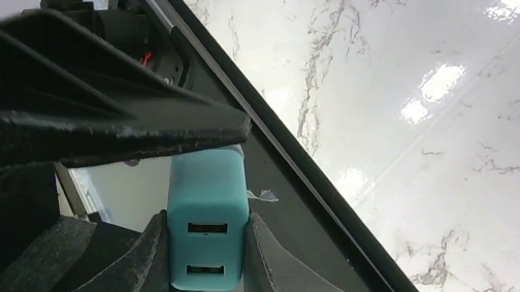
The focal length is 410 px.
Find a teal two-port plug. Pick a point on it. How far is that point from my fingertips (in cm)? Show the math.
Where the fingertips would meet: at (209, 222), depth ≈ 14.9 cm
Teal two-port plug: at (208, 201), depth ≈ 12.4 cm
Ahead = object depth − fingertip depth = 12.4 − 14.9 = -2.5 cm
Right of the fingertips ≈ 0.0 cm
Down from the fingertips ≈ -1.0 cm
Distance = √(ahead² + right² + down²) = √((-2.5)² + 0.0² + (-1.0)²) = 2.7 cm
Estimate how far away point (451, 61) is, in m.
0.23
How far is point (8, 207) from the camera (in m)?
0.15
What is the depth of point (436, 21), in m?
0.23
